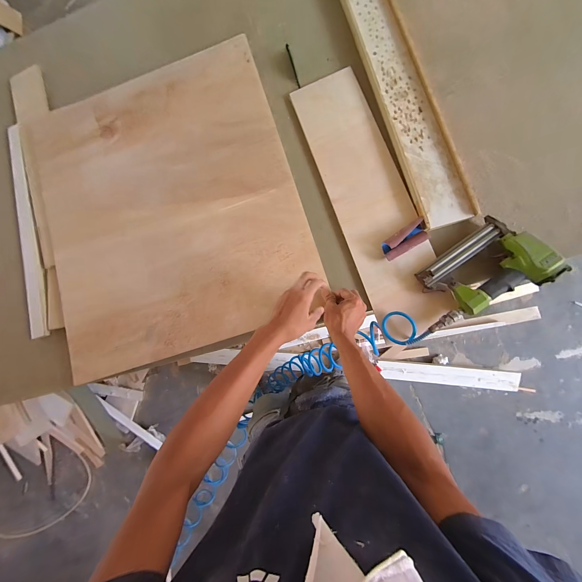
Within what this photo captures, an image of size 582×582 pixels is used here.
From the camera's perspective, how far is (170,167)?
695 mm

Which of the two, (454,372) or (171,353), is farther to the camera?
(454,372)

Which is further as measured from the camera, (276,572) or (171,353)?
(171,353)

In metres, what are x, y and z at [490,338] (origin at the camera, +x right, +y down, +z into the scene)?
(0.946, 0.225, 1.201)

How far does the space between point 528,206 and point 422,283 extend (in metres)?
0.289

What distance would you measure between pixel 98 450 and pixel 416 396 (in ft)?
5.784

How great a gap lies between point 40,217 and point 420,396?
1597 mm

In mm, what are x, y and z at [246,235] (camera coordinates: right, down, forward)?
(-112, -140, 637)

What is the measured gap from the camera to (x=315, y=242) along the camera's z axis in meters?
0.631

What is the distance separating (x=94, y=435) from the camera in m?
1.439

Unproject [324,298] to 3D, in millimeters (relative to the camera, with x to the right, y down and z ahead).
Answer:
(77, 16, 575)

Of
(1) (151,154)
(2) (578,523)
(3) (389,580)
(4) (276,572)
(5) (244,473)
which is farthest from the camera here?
(2) (578,523)

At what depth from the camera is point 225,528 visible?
30.0cm

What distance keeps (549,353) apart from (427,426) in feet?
2.111

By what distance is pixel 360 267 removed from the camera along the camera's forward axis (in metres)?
0.596

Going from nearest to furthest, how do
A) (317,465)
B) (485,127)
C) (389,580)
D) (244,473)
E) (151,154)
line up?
(389,580) < (317,465) < (244,473) < (485,127) < (151,154)

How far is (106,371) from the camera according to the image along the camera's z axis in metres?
0.653

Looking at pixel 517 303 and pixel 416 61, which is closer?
pixel 416 61

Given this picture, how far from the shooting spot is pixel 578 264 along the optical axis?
45.30 inches

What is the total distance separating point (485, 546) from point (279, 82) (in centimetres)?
92.6

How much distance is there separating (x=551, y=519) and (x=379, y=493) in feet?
4.684

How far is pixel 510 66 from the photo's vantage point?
0.589 meters

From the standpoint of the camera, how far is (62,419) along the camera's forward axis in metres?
1.371
